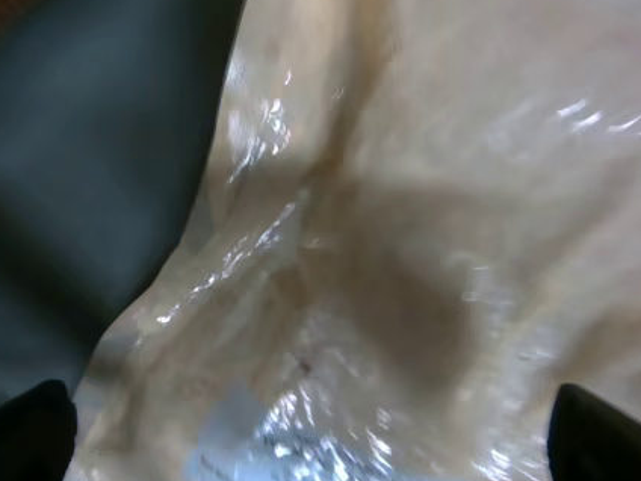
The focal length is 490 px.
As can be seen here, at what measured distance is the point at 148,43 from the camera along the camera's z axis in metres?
0.130

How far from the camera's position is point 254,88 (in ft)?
0.451

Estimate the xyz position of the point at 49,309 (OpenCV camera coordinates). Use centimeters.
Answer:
(-8.1, 2.0, 14.1)

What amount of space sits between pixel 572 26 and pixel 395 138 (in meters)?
0.061

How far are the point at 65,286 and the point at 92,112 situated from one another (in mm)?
51

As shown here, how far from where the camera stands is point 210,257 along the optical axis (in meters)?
0.146

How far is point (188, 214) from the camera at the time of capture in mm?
142

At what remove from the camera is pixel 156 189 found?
0.457ft

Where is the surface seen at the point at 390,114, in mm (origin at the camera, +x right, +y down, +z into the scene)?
(21, -37, 147)

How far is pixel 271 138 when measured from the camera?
0.459ft

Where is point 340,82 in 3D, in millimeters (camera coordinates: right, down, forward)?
(6, -46, 142)

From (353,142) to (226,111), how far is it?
3.8 centimetres

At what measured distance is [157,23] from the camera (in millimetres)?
129

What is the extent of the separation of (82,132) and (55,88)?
0.013 metres

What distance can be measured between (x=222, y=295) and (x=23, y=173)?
0.066 meters

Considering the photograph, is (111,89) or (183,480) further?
(183,480)

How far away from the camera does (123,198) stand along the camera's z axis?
0.138m

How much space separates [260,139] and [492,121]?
6.9cm

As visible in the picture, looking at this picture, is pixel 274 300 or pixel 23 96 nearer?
pixel 23 96

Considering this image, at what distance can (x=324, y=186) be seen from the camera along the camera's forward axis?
0.490ft
